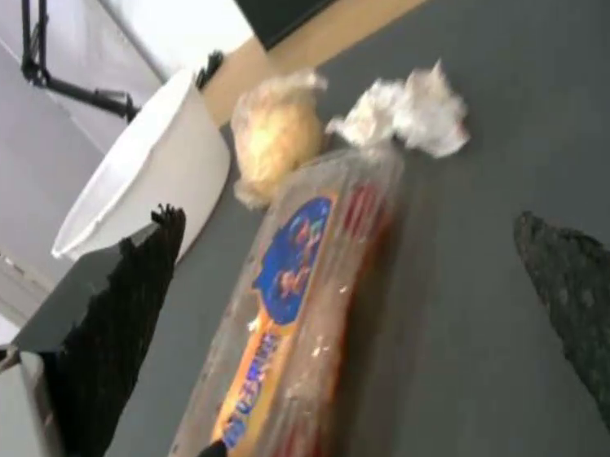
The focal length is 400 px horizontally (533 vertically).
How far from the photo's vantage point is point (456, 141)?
0.25m

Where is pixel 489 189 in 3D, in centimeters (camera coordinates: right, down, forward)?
(10.9, -1.7, 23.2)

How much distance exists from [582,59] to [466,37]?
0.349ft

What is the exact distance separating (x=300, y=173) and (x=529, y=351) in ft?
0.62

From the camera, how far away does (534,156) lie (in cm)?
22.0

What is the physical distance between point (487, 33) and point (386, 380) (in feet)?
0.73

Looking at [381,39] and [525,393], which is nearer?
[525,393]

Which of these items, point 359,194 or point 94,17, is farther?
point 94,17

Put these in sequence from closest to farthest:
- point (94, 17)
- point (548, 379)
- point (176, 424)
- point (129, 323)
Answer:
point (129, 323) → point (548, 379) → point (176, 424) → point (94, 17)

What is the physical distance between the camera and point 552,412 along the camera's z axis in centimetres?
15.8

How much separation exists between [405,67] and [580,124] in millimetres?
177

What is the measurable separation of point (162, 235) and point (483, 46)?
11.04 inches

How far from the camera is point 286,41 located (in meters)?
0.66

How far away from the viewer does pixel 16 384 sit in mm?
68

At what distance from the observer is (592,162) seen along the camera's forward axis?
0.632 feet

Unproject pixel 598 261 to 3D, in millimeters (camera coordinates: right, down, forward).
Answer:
(69, 6, 91)

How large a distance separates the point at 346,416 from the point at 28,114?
49.40 inches

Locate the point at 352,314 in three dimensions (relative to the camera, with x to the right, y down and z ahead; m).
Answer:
(0.030, 0.041, 0.250)

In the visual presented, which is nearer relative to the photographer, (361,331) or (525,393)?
(525,393)

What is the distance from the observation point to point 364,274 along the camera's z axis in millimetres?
252

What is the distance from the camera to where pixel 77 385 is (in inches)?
3.03

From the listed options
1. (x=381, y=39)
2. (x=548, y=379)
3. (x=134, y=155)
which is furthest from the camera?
(x=134, y=155)

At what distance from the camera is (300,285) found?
0.25 meters
